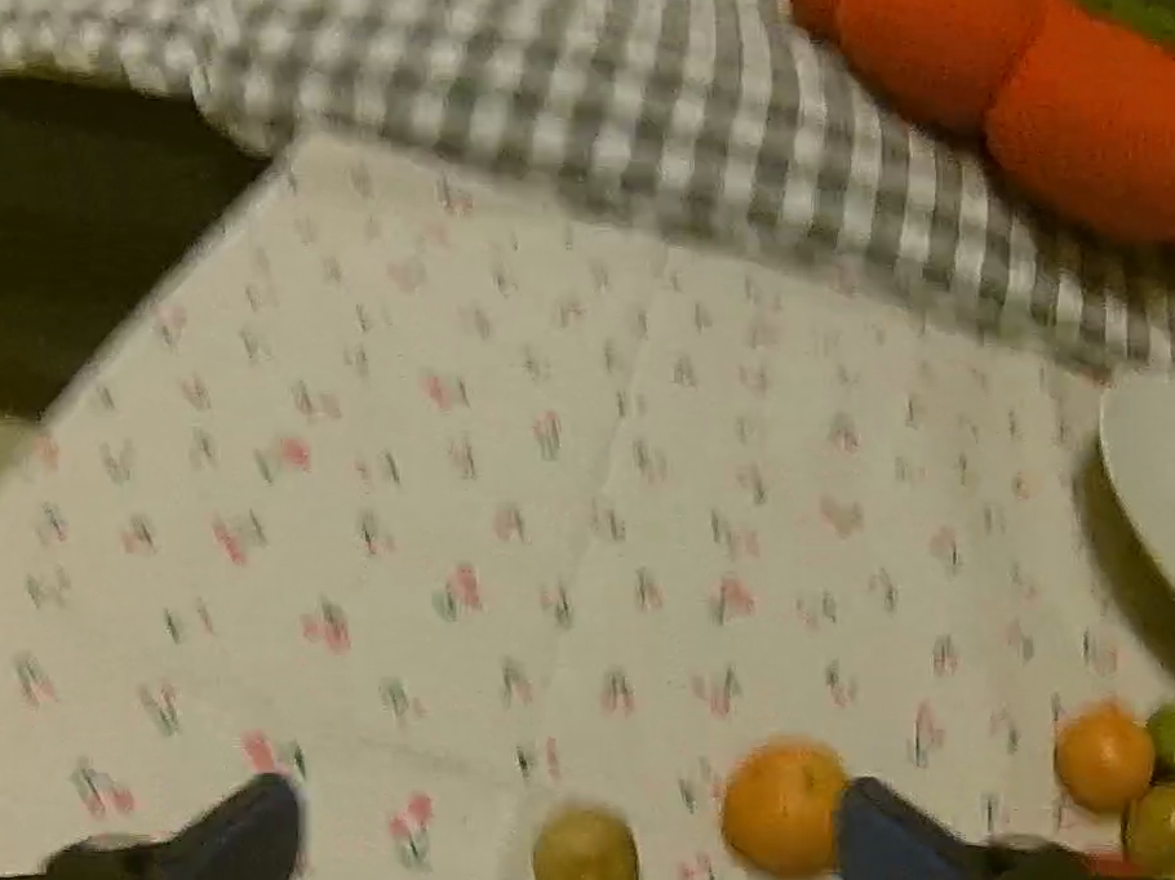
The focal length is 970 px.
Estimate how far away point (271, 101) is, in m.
0.417
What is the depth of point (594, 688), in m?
0.267
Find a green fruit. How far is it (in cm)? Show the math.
Position in the image: (584, 863)
Opposite edges: (532, 865), (639, 865)
Span in the image = 639 - 532 = 107 px
True span ≈ 2.5 cm
Depth = focal length × true span / span in the image = 970 × 2.5 / 107 = 22.7 cm
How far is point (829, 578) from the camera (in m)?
0.318
